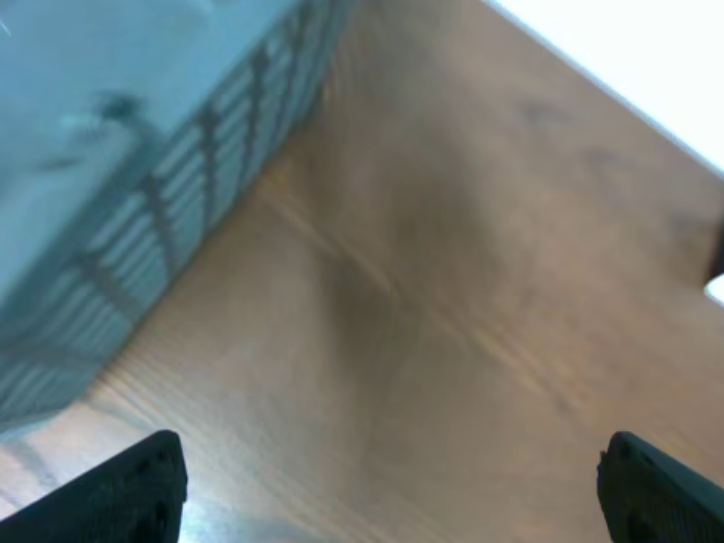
### Is the fingertip distance to the grey basket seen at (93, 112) shorter than 17 cm?
Yep

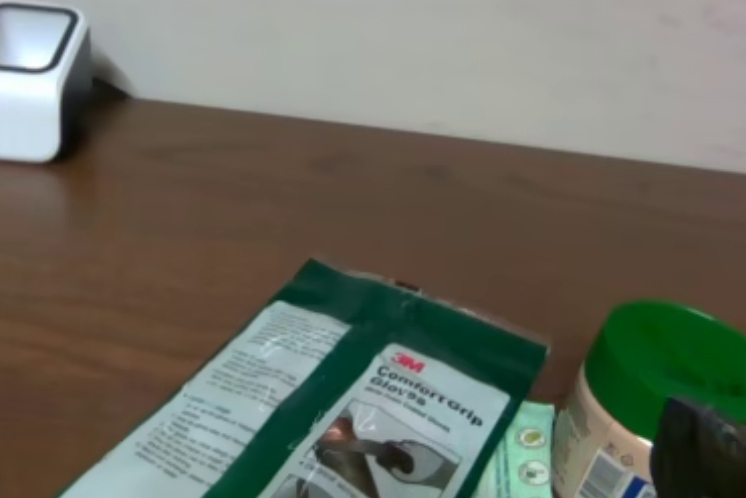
### Is the fingertip distance to the jar lid shorter than 50 cm?
Yep

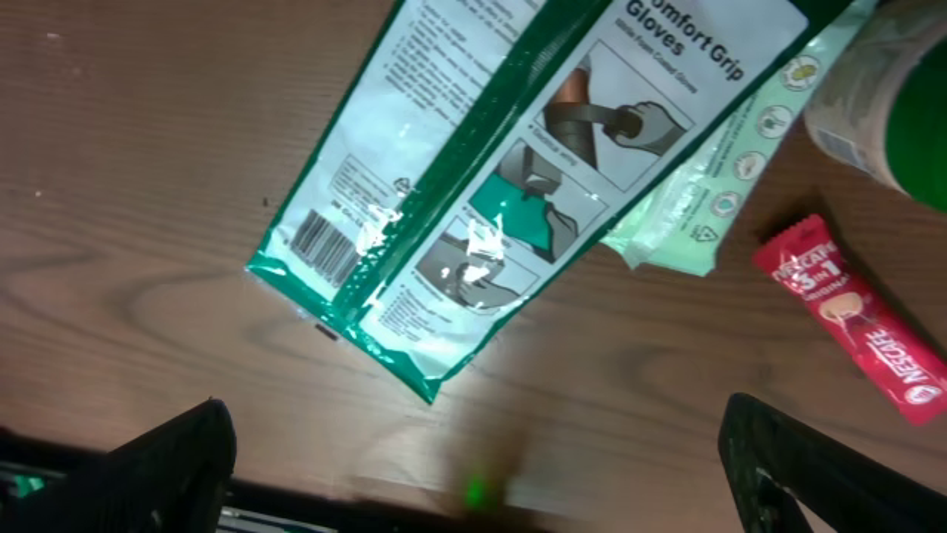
### Is the fingertip distance to the jar lid shorter than 6.8 cm?
Nope

